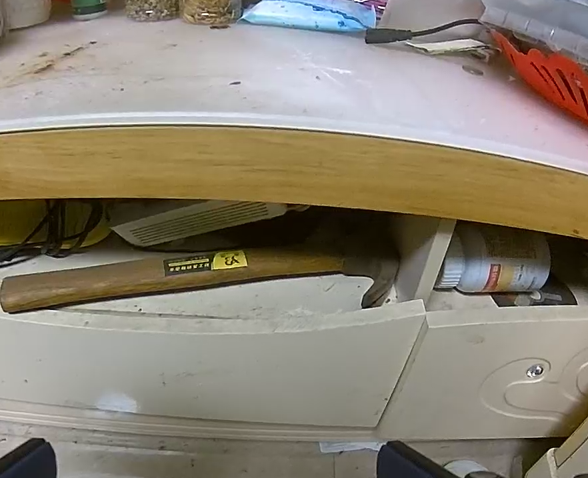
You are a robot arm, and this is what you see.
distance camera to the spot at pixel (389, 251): 39.5 cm
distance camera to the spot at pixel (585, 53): 23.8 cm
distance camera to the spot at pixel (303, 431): 44.2 cm
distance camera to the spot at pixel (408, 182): 26.9 cm
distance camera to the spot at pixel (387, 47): 38.3 cm
